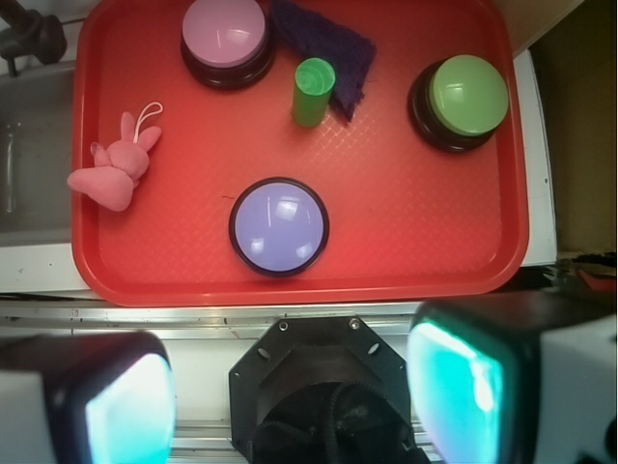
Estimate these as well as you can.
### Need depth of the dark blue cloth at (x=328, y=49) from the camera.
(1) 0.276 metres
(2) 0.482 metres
1

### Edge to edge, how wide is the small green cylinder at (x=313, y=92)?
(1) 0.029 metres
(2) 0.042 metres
1

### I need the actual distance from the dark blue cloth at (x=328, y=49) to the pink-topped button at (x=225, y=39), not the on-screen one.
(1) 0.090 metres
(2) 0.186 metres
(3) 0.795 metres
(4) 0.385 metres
1

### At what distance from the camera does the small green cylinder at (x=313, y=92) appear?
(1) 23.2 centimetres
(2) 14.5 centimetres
1

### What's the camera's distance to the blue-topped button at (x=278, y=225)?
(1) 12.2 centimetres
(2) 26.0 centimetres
2

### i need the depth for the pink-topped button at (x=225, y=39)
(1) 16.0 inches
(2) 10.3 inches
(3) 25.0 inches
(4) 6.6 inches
2

